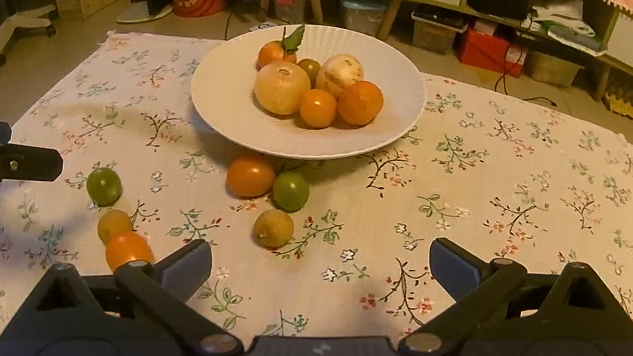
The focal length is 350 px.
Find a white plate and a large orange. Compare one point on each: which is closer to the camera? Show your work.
White plate: at (223, 79), depth: about 31.6 cm
Large orange: at (360, 102), depth: about 27.2 cm
Depths: 27.2 < 31.6
Closer to the camera: large orange
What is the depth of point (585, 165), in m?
0.295
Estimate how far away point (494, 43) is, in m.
0.989
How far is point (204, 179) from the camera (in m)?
0.269
